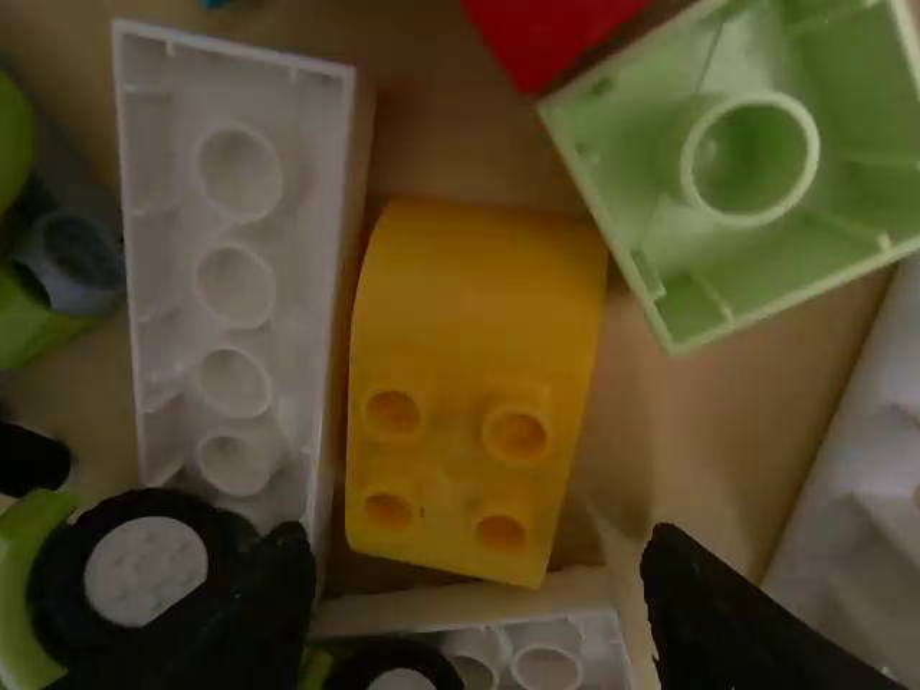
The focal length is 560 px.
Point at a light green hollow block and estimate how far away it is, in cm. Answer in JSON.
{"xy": [742, 157], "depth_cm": 6.5}
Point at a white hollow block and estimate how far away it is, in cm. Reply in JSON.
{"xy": [236, 273], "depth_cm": 8.2}
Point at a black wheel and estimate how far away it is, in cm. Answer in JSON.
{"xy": [138, 568], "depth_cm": 8.4}
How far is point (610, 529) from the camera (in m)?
0.104
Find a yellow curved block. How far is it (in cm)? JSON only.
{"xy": [466, 332], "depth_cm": 7.1}
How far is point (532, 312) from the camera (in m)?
0.070
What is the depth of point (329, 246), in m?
0.077
